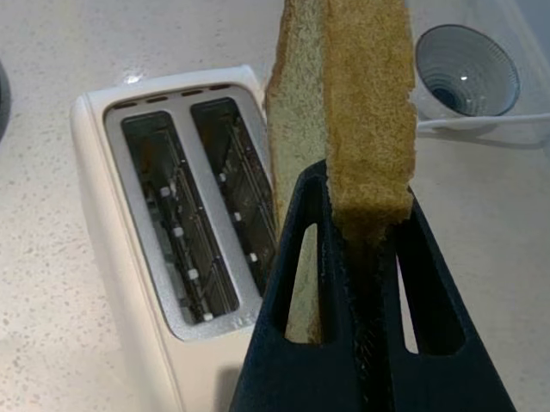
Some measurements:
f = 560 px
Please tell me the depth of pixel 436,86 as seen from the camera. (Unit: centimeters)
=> 58.3 cm
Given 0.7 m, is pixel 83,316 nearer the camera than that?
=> yep
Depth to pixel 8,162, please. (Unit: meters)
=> 0.470 m
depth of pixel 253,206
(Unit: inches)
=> 12.7 in
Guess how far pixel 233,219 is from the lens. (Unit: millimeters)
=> 320 mm
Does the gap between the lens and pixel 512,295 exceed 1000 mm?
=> nope
